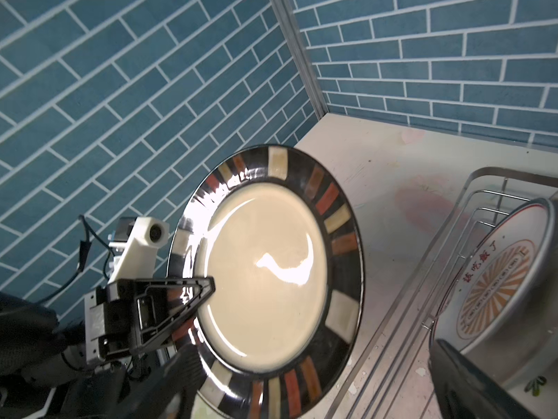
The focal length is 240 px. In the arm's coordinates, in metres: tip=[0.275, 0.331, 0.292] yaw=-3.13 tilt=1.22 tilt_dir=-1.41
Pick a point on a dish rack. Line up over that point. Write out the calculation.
Dish rack: pixel (387, 387)
Spot straight below the gripper: (394, 412)
Error right in the image: about -0.003 m
Error up in the image: about 0.024 m
Image right, in the arm's axes = (cos(yaw), sin(yaw)) = (cos(-3.13), sin(-3.13)) = (-1.000, -0.012)
Image up, in the arm's axes = (-sin(yaw), cos(yaw)) = (0.012, -1.000)
Move = error right * image right + error up * image up = -0.003 * (-1.000, -0.012) + 0.024 * (0.012, -1.000) = (0.003, -0.024) m
Goal = tip + move = (0.275, 0.331) + (0.003, -0.024) = (0.278, 0.307) m
Distance to move = sqrt(0.003^2 + (-0.024)^2) = 0.024 m
Lined up before the move (within 0.02 m)? 0.024 >= 0.02, so no
